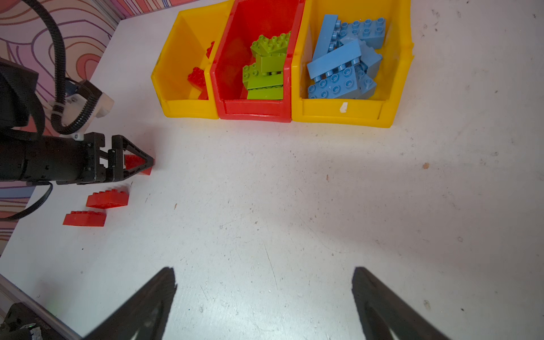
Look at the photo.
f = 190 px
left or right for the lime green lego at 272,93

right

What left-right and up-down translation of the end effector aligns it with the red container at 271,18, leaving depth alone? Measure in m. Roughly is fine.

right 0.02 meters, up 0.15 meters

What advance is still needed to bring the fingertips level with the yellow container at 373,112? Measure in m. Roughly is fine.

0.16 meters

How far should the fingers shift up or down, in the wrist frame, to be in line with the lime green lego at 272,93? Measure in m. Roughly is fine.

up 0.05 meters

left or right to line up w/ the yellow container at 373,112?

right

